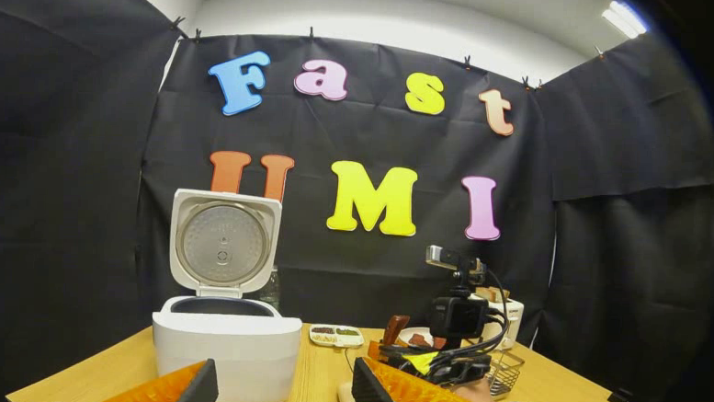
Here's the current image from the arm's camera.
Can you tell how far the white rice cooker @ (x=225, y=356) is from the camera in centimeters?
roughly 30.5cm
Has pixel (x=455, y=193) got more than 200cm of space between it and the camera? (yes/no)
no
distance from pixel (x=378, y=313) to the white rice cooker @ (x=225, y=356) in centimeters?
roughly 78.3cm
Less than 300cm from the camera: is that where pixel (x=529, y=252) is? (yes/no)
yes
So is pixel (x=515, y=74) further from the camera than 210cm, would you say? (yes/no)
no
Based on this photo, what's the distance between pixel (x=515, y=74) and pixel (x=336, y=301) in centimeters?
roughly 168.7cm
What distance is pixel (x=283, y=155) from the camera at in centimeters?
roughly 107.5cm
